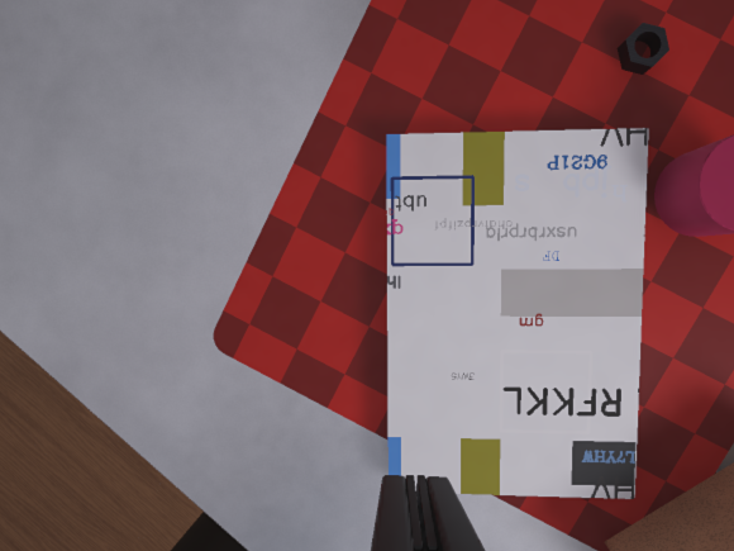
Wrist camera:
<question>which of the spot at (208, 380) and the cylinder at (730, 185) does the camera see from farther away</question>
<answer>spot at (208, 380)</answer>
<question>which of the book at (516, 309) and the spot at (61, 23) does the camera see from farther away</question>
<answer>spot at (61, 23)</answer>
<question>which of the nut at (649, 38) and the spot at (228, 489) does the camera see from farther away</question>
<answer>spot at (228, 489)</answer>
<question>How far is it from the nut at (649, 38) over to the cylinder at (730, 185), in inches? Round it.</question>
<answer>3</answer>
